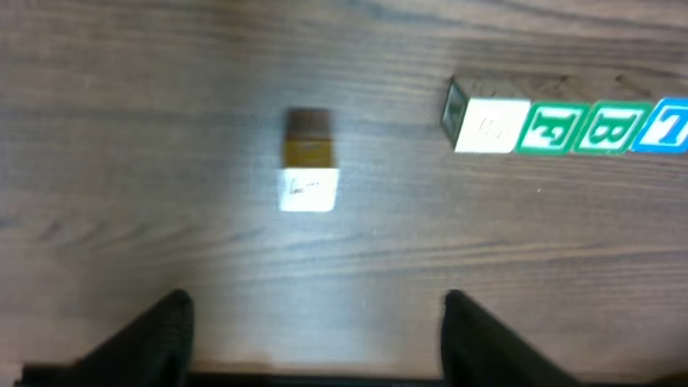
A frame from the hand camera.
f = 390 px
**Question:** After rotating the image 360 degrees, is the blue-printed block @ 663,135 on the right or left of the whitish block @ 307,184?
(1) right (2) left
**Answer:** 1

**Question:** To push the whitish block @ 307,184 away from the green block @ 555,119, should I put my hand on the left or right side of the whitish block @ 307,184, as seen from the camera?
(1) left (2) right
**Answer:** 2

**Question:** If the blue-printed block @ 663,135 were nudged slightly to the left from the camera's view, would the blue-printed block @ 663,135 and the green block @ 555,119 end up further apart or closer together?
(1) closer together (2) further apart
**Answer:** 1

